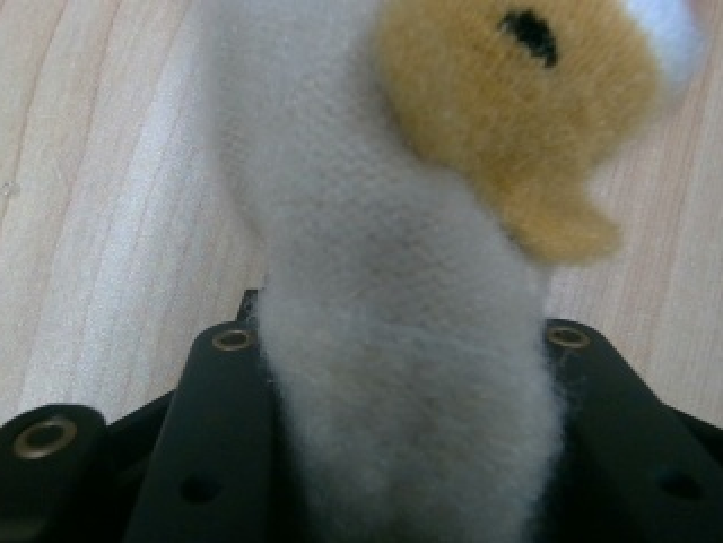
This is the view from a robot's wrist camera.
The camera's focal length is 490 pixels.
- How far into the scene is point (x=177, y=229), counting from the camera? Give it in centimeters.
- It's about 11 centimeters away.
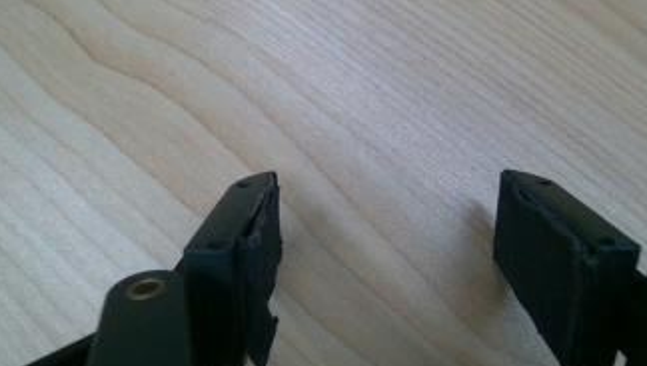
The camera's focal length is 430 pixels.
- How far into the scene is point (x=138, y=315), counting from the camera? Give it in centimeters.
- It's about 6 centimeters away.
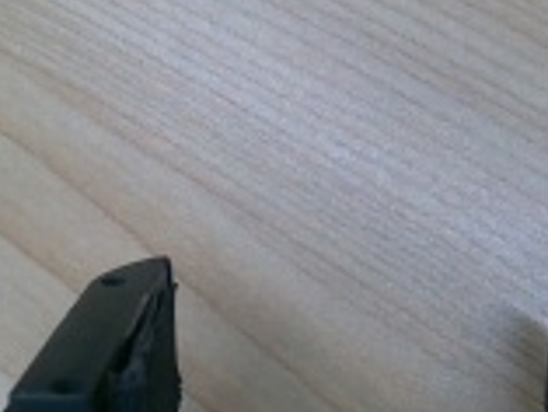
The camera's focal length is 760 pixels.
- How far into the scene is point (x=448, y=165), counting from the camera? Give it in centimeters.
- It's about 12 centimeters away.
